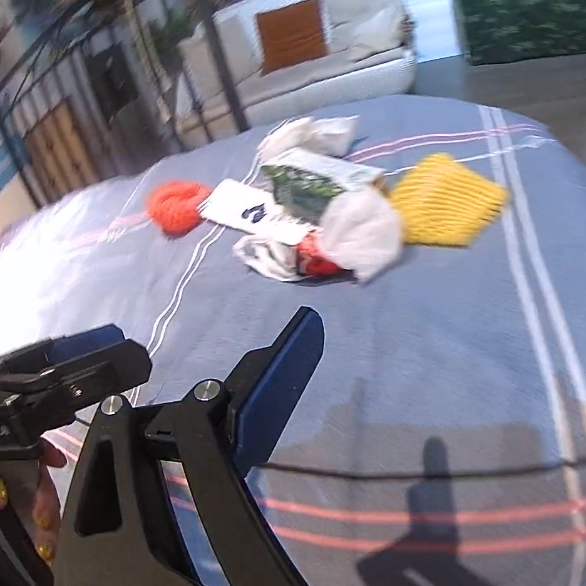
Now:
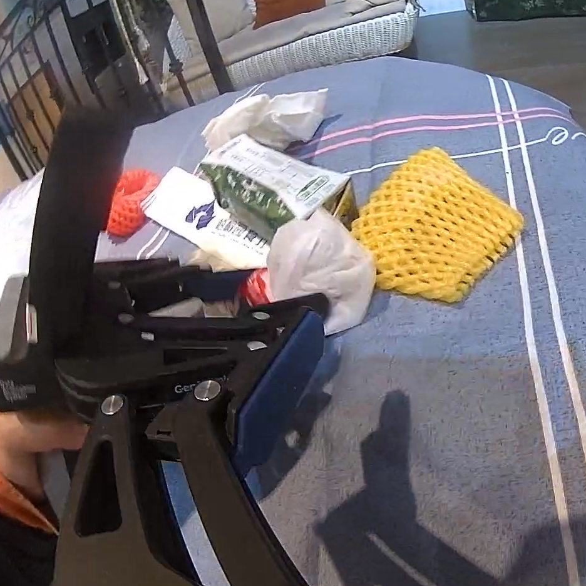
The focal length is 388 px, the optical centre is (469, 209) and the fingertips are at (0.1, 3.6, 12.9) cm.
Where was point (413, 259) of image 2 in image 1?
[431, 220]
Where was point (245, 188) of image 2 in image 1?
[304, 179]
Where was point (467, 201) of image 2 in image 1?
[468, 184]
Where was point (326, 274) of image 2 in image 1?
[370, 225]
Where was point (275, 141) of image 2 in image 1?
[320, 153]
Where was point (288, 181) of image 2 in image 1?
[338, 172]
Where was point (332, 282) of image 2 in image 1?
[374, 230]
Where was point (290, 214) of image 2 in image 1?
[342, 190]
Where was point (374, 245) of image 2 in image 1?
[401, 213]
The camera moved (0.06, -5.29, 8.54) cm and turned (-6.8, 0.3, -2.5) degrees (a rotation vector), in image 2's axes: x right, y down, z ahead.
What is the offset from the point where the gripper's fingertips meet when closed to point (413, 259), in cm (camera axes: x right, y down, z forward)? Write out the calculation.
In image 1: (431, 220)
Lens distortion: small
With the camera's turn undone = (431, 220) rotated by (6.8, -0.3, 2.5) degrees = (429, 172)
Shift in y = 172 − 259 = -87 px
Pixels from centre = 172 − 209 = -37 px
Depth = (focal length × move down − pixels from centre × move ahead) ÷ shift = (388 × (-5.29) − (-37) × 8.54) ÷ (-87) = (-2052.52 − (-315.98)) ÷ (-87) = -1736.54 ÷ (-87) = 20.0 cm
Right of the camera = (x − centre x) × depth ÷ focal length = (413 − 469) × 20.0 ÷ 388 = -2.9 cm
Down from the camera = (y − centre y) × depth ÷ focal length = (259 − 209) × 20.0 ÷ 388 = 2.6 cm
From the fingertips = (right, down, depth) − fingertips = (-2.9, 2.6, 20.0) − (0.1, 3.6, 12.9) = (-3.0, -1.0, 7.1) cm
Would closing now pinch that exact spot? no
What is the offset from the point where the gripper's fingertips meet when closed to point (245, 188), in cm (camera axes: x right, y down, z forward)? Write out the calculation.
In image 1: (304, 179)
Lens distortion: large, but it has little effect on this depth
With the camera's turn undone = (304, 179) rotated by (6.8, -0.3, 2.5) degrees = (301, 124)
Shift in y = 124 − 188 = -64 px
Pixels from centre = 124 − 209 = -85 px
Depth = (focal length × move down − pixels from centre × move ahead) ÷ shift = (388 × (-5.29) − (-85) × 8.54) ÷ (-64) = (-2052.52 − (-725.9)) ÷ (-64) = -1326.62 ÷ (-64) = 20.7 cm
Right of the camera ≈ -13.7 cm
Down from the camera ≈ -1.3 cm
From the fingertips = (right, down, depth) − fingertips = (-13.7, -1.3, 20.7) − (0.1, 3.6, 12.9) = (-13.8, -4.9, 7.8) cm
Would closing now pinch that exact spot? no
